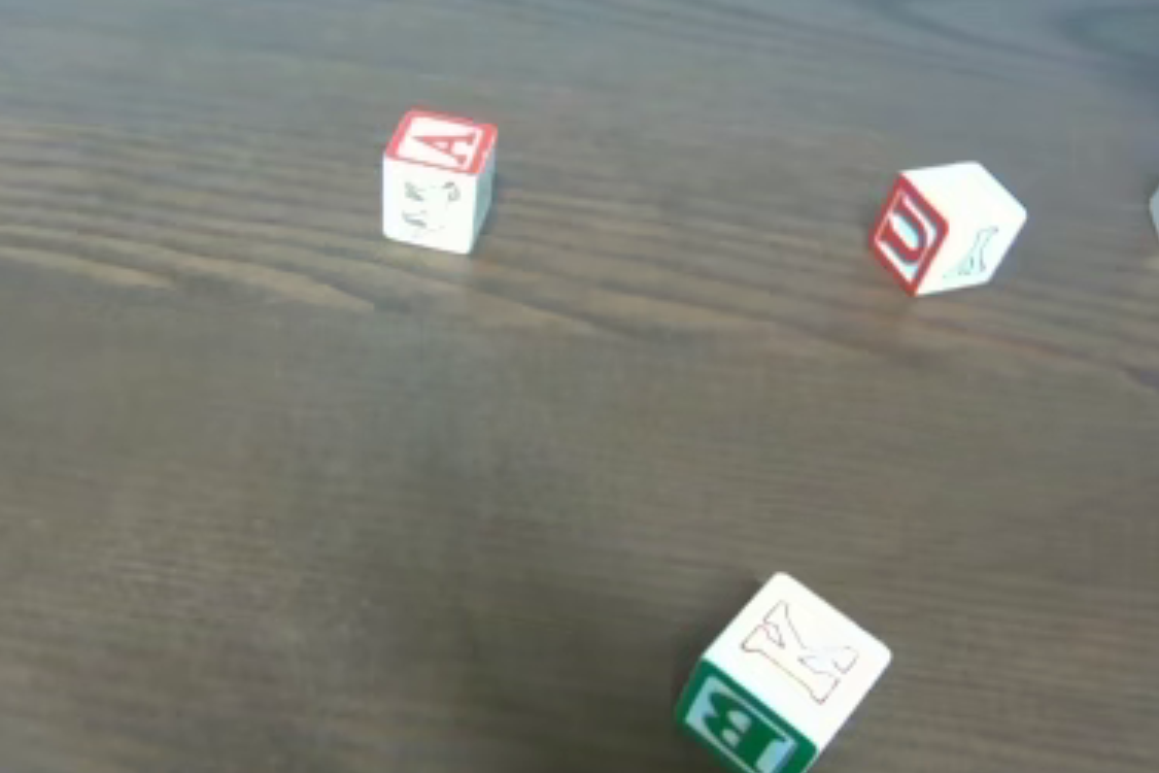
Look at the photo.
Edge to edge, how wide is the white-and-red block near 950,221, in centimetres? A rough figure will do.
4 centimeters

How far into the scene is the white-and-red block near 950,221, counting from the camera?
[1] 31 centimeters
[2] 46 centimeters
[1]

